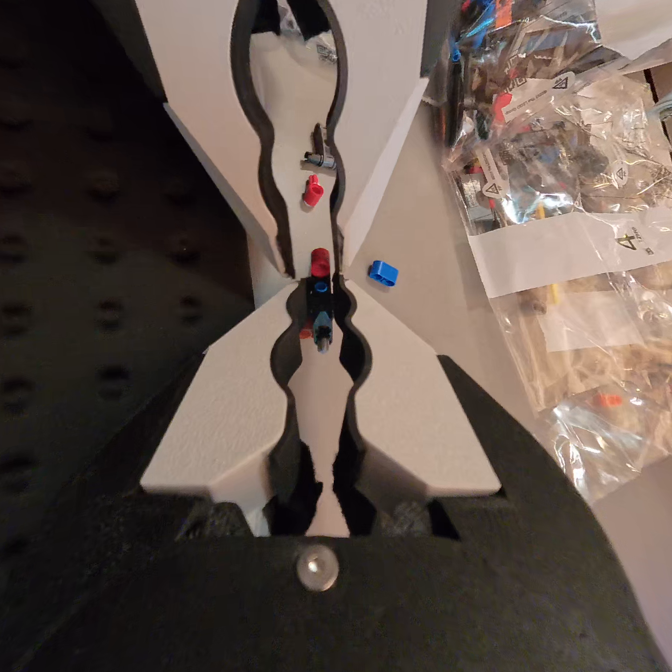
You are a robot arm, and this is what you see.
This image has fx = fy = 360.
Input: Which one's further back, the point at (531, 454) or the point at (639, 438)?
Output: Probably the point at (639, 438).
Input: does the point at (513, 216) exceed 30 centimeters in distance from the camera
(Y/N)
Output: N.
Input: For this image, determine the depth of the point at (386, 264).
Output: About 18.6 centimeters.
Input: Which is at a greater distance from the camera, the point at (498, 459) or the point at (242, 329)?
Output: I'd go with the point at (242, 329).
